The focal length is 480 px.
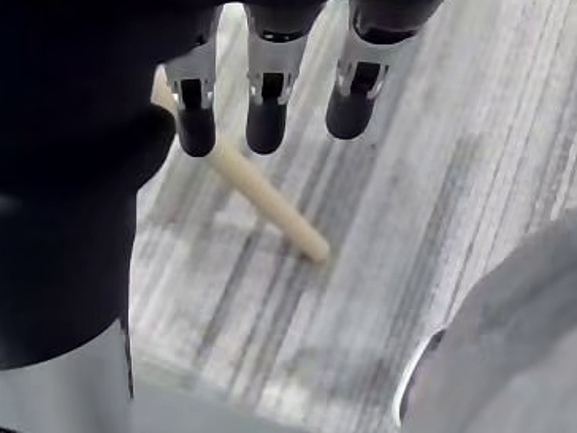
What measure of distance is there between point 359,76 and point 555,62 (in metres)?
0.409

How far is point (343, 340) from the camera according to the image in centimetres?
45.0

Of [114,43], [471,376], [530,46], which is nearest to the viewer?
[114,43]

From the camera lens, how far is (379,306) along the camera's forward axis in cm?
44.8

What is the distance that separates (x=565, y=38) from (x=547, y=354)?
17.03 inches

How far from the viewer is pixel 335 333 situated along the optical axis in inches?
17.99

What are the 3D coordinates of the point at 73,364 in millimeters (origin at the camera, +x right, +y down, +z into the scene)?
(-28, 20, 59)

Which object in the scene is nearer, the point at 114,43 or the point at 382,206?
the point at 114,43

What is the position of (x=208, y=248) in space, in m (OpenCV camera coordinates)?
(-0.106, 0.041, 0.621)

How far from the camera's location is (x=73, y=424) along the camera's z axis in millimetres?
62

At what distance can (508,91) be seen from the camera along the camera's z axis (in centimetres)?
49.2

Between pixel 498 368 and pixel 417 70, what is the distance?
1.542ft

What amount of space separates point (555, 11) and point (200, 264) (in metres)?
0.451

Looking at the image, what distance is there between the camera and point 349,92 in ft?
0.510

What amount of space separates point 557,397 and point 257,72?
5.08 inches

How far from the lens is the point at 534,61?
49.4cm

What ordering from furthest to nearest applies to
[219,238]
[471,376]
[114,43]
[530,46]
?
[219,238] → [530,46] → [471,376] → [114,43]

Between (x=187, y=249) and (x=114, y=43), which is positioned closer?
(x=114, y=43)

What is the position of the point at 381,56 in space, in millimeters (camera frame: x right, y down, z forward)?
(23, -42, 135)

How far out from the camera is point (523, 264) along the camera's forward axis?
0.576 ft

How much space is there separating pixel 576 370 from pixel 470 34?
1.600 ft

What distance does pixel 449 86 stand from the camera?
53.4cm

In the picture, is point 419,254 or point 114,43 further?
point 419,254
